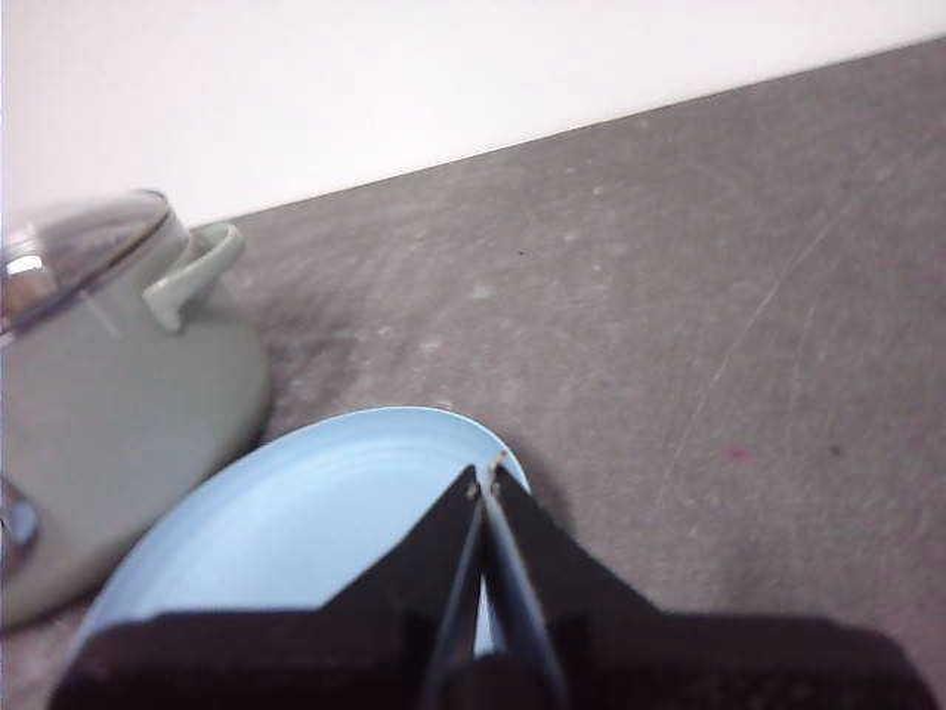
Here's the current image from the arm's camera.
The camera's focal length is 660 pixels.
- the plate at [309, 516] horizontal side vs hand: left
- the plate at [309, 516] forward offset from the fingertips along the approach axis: 161 mm
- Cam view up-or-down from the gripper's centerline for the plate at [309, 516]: down
